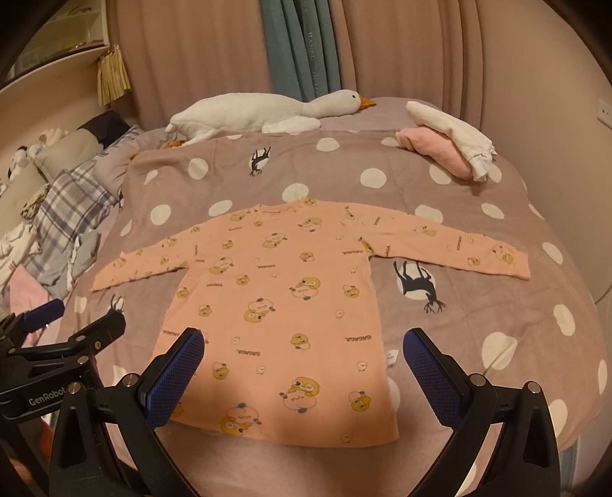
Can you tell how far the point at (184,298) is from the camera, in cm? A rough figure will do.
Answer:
The depth is 38 centimetres.
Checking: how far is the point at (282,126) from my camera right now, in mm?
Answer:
Its depth is about 713 millimetres.
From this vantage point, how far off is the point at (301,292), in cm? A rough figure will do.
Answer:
The camera is 37 centimetres from the point at (301,292).
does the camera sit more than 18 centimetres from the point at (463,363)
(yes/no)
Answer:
yes
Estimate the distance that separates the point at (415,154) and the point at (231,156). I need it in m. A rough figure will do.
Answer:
Just about 0.53 metres.
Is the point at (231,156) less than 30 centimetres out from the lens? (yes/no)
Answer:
no
